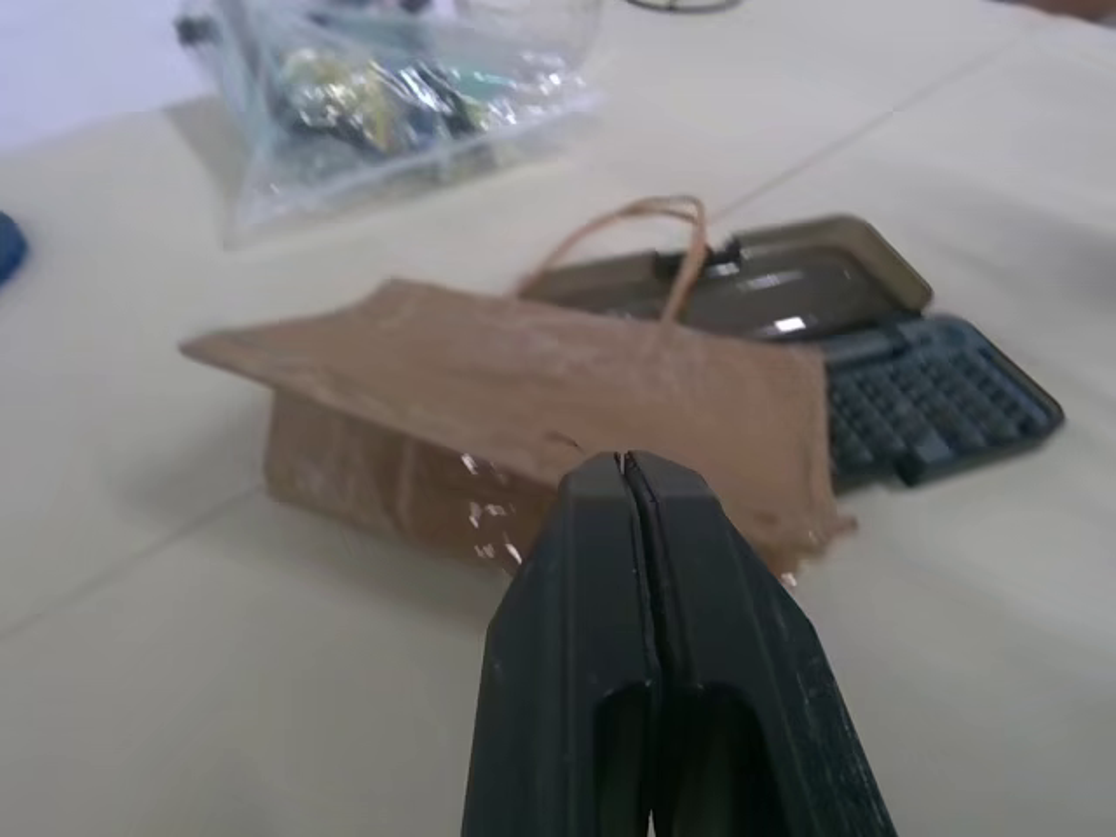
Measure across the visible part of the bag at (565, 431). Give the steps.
Real size ≈ 20.4 cm
Opposite edges: (317, 509), (816, 353)
Apparent size = √((816 - 317)² + (509 - 353)²) = 523 px
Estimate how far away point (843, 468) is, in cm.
26.7
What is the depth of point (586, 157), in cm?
45.5
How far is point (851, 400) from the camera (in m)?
0.289
